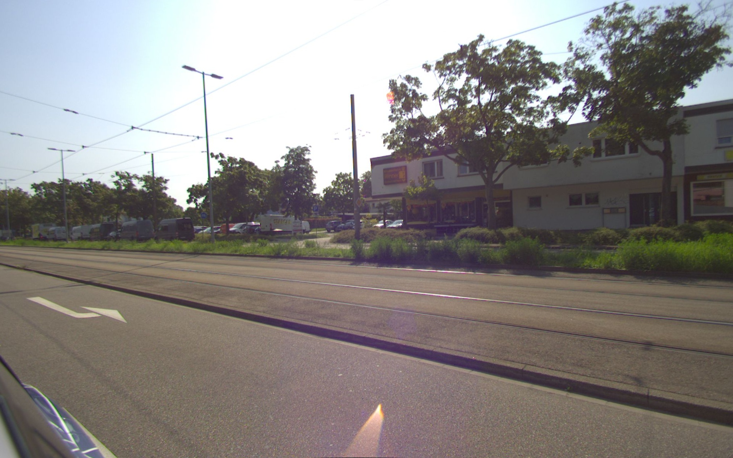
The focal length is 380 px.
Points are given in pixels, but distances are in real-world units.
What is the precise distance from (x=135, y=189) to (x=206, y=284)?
50.3 m

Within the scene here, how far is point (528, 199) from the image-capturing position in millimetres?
28610

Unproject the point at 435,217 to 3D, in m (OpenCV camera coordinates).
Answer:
(6.52, -0.86, 33.27)

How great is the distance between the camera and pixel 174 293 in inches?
350

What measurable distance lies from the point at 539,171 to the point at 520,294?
2150 cm

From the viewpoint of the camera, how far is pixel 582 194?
2625 cm

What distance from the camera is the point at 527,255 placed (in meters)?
10.2

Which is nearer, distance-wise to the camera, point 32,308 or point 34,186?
point 32,308

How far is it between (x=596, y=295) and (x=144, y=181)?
5554 centimetres

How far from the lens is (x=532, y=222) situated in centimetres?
2822

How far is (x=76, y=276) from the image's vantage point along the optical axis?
13684 mm

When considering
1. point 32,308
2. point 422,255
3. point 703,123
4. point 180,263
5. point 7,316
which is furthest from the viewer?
point 703,123

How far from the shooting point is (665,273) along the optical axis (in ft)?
27.1

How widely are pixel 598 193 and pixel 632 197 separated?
75.2 inches

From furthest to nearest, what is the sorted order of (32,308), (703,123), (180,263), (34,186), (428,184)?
(34,186), (428,184), (703,123), (180,263), (32,308)

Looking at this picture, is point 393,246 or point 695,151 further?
point 695,151

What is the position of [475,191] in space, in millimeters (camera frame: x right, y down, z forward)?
(9077, -2816, 30023)

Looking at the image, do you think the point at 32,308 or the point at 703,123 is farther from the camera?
the point at 703,123

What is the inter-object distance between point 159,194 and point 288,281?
47.8 meters

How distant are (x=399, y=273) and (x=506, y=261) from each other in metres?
3.05

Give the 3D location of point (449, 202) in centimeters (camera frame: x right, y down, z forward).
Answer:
(757, -206, 3245)

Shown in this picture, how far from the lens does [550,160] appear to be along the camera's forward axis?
22.2m

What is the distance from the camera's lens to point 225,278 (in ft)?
37.3
